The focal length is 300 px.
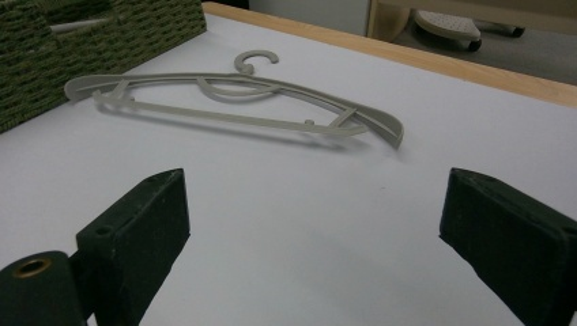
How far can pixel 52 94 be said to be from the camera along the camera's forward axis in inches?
14.72

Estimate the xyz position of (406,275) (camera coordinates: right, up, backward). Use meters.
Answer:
(0.083, -0.080, -0.208)

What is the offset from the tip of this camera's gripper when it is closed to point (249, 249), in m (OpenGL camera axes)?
(-0.039, -0.061, -0.117)

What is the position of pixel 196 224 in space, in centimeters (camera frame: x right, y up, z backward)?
(-7.6, -5.2, -24.7)

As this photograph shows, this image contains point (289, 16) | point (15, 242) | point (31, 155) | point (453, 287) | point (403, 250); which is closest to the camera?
point (453, 287)

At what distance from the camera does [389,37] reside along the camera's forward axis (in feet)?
5.326

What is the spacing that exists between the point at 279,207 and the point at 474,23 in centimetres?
202.7

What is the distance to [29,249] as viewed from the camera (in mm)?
239

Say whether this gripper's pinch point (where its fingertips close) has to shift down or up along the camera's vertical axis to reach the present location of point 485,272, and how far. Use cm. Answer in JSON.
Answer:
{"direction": "down", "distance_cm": 2.4}

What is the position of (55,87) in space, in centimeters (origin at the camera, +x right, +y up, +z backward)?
(-29.7, 9.6, -37.4)

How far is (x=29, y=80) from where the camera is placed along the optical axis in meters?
0.352

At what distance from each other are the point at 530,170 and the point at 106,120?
1.487 ft

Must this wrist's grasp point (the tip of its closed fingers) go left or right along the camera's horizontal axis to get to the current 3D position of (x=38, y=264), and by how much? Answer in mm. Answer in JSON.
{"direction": "left", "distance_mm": 60}

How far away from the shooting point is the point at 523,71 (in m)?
1.402

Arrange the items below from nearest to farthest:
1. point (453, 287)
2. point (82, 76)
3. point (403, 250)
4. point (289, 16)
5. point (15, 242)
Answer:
point (453, 287)
point (403, 250)
point (15, 242)
point (82, 76)
point (289, 16)

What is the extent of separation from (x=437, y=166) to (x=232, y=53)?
339 mm

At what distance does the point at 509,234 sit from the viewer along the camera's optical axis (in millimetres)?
72

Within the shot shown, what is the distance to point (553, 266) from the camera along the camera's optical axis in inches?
2.45

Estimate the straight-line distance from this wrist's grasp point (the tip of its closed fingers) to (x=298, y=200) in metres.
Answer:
0.149

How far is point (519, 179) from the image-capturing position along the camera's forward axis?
26.1 centimetres

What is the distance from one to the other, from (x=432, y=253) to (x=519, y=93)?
0.282 m

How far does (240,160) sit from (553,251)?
0.844ft

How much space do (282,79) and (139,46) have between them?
0.228 metres

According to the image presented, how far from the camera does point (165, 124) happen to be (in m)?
0.345

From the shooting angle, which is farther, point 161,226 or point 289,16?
point 289,16

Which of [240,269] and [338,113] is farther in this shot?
[338,113]
